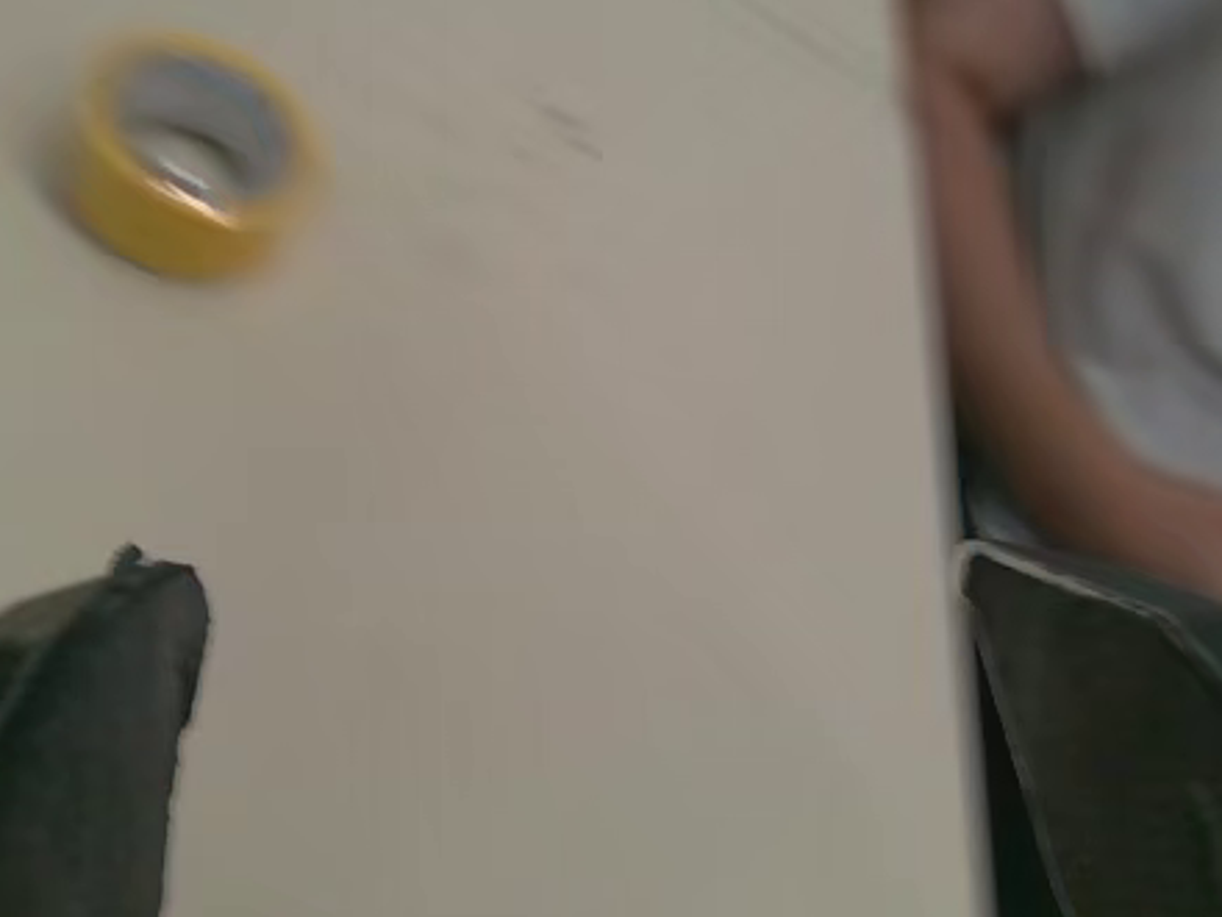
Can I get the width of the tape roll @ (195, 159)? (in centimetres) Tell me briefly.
Measured across, the tape roll @ (195, 159) comes to 4.1 cm.
